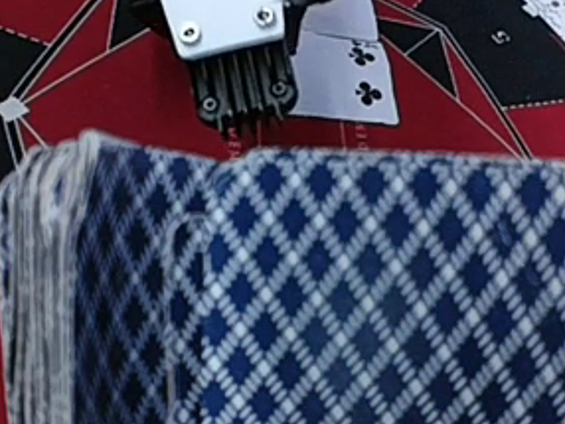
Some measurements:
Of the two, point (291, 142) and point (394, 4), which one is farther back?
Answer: point (394, 4)
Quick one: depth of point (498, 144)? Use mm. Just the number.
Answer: 376
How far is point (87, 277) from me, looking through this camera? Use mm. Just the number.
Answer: 45
